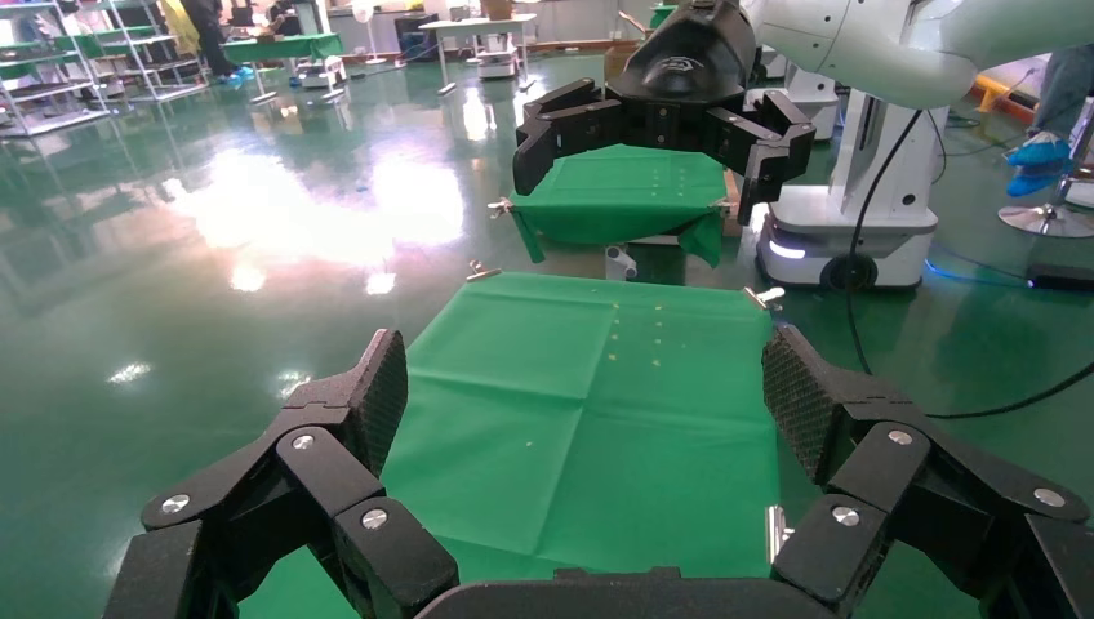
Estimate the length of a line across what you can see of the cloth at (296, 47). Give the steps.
True size ≈ 112.6 cm
Edge pixels: (226, 52), (341, 45)
Apparent size = √((341 - 226)² + (52 - 45)²) = 115 px
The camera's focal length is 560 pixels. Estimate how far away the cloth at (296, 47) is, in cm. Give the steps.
Depth = focal length × true size / apparent size = 560 × 112.6 / 115 = 548.3 cm
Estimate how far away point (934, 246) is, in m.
2.502
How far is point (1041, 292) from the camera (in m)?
2.163
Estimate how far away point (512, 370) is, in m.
0.897
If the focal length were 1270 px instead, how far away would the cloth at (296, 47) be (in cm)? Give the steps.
Depth = focal length × true size / apparent size = 1270 × 112.6 / 115 = 1243.5 cm
